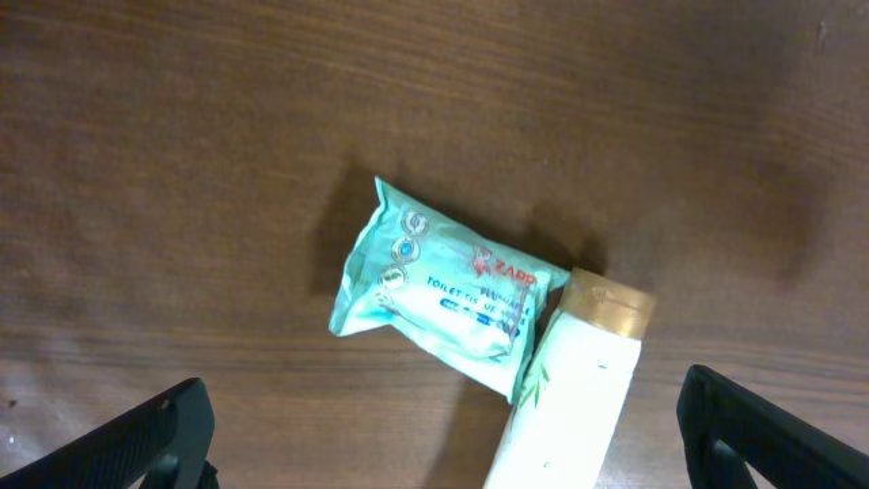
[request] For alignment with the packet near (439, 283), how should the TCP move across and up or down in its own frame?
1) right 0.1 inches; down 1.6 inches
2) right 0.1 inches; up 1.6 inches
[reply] 1
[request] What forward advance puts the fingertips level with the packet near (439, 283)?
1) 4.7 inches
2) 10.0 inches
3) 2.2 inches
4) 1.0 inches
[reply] 1
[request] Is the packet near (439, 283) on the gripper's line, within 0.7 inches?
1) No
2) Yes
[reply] 1
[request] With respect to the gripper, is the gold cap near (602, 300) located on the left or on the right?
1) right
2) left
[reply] 1
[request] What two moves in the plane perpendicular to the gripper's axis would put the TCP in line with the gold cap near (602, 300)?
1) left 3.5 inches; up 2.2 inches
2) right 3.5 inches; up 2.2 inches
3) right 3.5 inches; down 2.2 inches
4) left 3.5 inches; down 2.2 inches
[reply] 3
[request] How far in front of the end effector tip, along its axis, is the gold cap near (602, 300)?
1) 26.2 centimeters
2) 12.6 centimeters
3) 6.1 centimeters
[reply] 2
